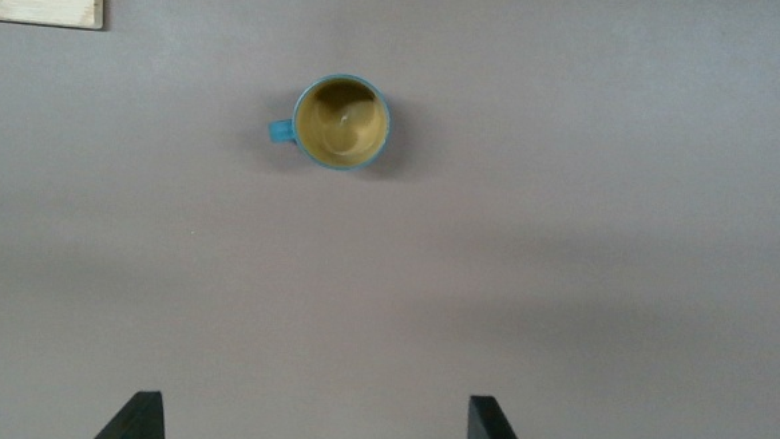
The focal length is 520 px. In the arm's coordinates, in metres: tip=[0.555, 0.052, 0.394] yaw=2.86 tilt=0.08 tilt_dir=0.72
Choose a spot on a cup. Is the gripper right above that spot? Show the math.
Cup: pixel (339, 123)
Spot straight below the gripper: (356, 206)
Error right in the picture: about -0.016 m
Error up in the picture: about 0.086 m
Picture right, in the arm's axes = (cos(yaw), sin(yaw)) = (cos(2.86), sin(2.86)) = (-0.961, 0.278)
Picture up, in the arm's axes = (-sin(yaw), cos(yaw)) = (-0.278, -0.961)
Move = error right * picture right + error up * picture up = -0.016 * (-0.961, 0.278) + 0.086 * (-0.278, -0.961) = (-0.009, -0.087) m
Goal = tip + move = (0.555, 0.052) + (-0.009, -0.087) = (0.546, -0.035) m
Distance to move = sqrt((-0.009)^2 + (-0.087)^2) = 0.087 m
Lined up (within 0.02 m)? 0.087 >= 0.02, so no
